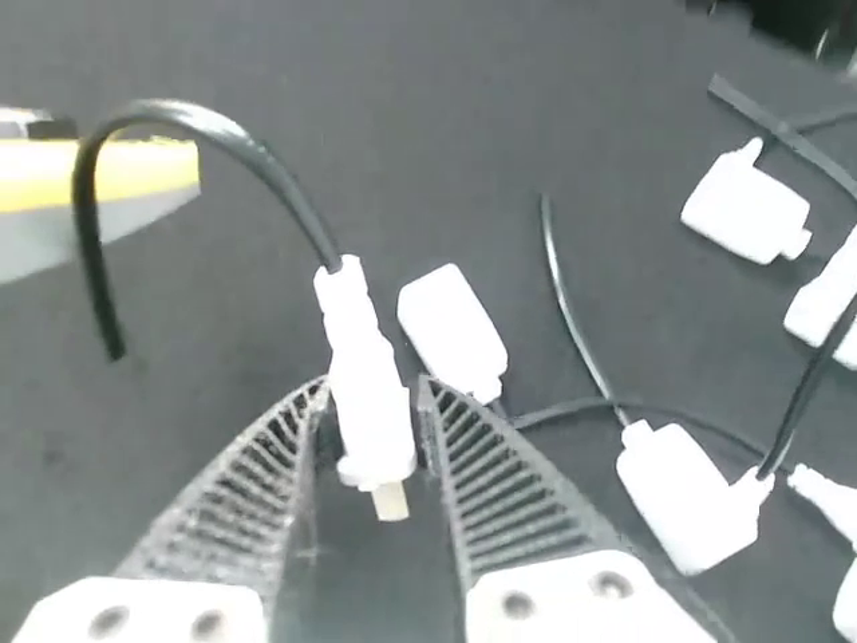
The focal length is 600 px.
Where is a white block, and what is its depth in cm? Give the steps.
Location: (454, 334)
Edges: (419, 278), (493, 401)
Apparent span = √((493 - 419)² + (401 - 278)²) = 144 px
Actual span ≈ 6.0 cm
Distance = focal length × actual span / apparent span = 600 × 6.0 / 144 = 25.0 cm
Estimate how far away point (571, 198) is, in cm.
29.6
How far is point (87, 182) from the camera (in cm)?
11.1
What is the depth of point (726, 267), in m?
0.288
